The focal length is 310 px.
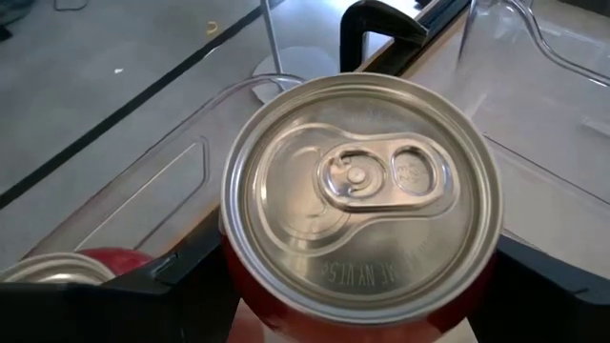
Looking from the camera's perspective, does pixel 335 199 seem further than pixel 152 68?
No

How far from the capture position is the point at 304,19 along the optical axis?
1.697 metres

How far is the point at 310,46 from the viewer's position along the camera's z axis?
158.3 centimetres

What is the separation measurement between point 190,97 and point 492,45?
4.700 feet

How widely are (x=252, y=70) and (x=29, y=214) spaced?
113.8 cm

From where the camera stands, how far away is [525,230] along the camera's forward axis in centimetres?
20.2

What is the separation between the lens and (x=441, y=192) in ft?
0.198

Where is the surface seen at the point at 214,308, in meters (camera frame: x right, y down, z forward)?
(-0.023, 0.033, 0.077)

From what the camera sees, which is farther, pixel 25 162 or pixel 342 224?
pixel 25 162

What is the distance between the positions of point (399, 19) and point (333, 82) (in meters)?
0.239

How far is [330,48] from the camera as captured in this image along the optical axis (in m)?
1.567

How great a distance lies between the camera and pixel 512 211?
208mm

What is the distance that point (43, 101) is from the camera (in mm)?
1566

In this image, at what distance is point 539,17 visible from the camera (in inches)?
11.61

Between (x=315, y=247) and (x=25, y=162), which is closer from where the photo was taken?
(x=315, y=247)

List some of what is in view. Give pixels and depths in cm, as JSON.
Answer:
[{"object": "red soda can", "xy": [357, 191], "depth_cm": 6.1}]

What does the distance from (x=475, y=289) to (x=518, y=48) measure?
0.303 metres

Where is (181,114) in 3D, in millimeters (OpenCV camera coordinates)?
(-588, -281, 1435)
